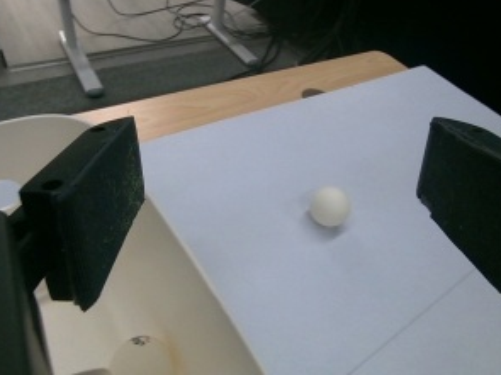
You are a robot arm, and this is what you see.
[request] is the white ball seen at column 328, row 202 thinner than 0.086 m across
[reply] Yes
